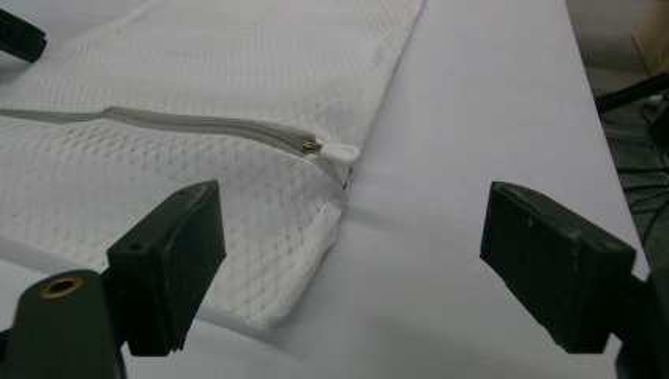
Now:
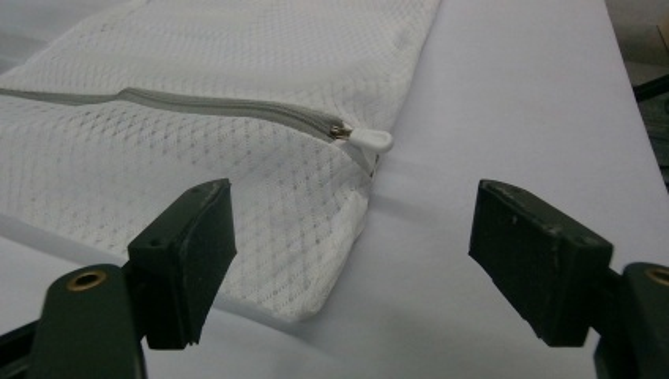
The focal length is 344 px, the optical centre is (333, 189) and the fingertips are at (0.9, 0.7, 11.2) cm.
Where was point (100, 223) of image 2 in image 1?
[81, 238]
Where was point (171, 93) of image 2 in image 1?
[152, 112]
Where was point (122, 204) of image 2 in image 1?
[102, 219]
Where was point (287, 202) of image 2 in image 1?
[262, 215]
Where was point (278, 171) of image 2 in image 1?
[253, 185]
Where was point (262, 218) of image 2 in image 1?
[237, 230]
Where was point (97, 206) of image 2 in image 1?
[77, 221]
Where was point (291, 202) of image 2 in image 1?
[265, 215]
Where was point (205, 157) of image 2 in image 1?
[183, 172]
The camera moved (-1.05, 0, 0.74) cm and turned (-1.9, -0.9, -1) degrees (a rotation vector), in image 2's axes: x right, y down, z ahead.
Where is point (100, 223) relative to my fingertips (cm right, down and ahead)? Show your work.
Same point in image 1: (81, 238)
Lens distortion: small
With the camera's turn undone = (81, 238) rotated by (1.9, 0.9, 1) degrees = (89, 222)
Shift in x = 89 - 100 = -11 px
Pixels from centre = 89 - 333 = -244 px
Depth = (focal length * move right - pixels from centre * move ahead) / shift = (344 * (-1.05) - (-244) * 0.74) / (-11) = (-361.2 - (-180.56)) / (-11) = -180.64 / (-11) = 16.4 cm
Right of the camera = (x - centre x) * depth / focal length = (100 - 333) * 16.4 / 344 = -11.1 cm
Down from the camera = (y - centre y) * depth / focal length = (223 - 189) * 16.4 / 344 = 1.6 cm
From the fingertips = (right, down, depth) - fingertips = (-11.1, 1.6, 16.4) - (0.9, 0.7, 11.2) = (-12.0, 0.9, 5.2) cm
Would the fingertips close on that exact spot? no
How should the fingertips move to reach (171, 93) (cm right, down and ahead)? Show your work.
Same point in image 1: (152, 112)
Lens distortion: small
With the camera's turn undone = (152, 112) rotated by (1.9, 0.9, 1) degrees = (159, 97)
Shift in x = 159 - 171 = -12 px
Pixels from centre = 159 - 333 = -174 px
Depth = (focal length * move right - pixels from centre * move ahead) / shift = (344 * (-1.05) - (-174) * 0.74) / (-12) = (-361.2 - (-128.76)) / (-12) = -232.44 / (-12) = 19.4 cm
Right of the camera = (x - centre x) * depth / focal length = (171 - 333) * 19.4 / 344 = -9.1 cm
Down from the camera = (y - centre y) * depth / focal length = (93 - 189) * 19.4 / 344 = -5.4 cm
From the fingertips = (right, down, depth) - fingertips = (-9.1, -5.4, 19.4) - (0.9, 0.7, 11.2) = (-10.0, -6.1, 8.2) cm
Would the fingertips close on that exact spot? no
